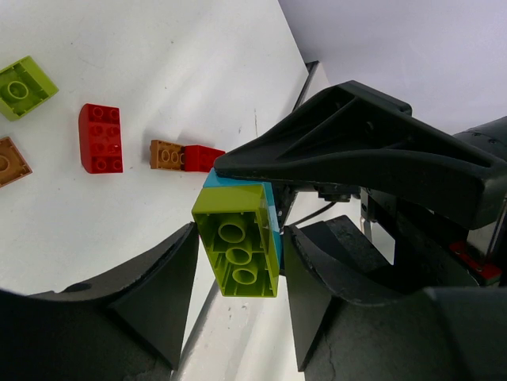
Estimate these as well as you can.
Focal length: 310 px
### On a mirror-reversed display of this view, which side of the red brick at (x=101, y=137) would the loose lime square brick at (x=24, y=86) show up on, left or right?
right

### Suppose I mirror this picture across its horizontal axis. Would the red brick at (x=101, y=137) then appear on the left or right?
left

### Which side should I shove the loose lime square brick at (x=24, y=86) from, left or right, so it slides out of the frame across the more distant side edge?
left

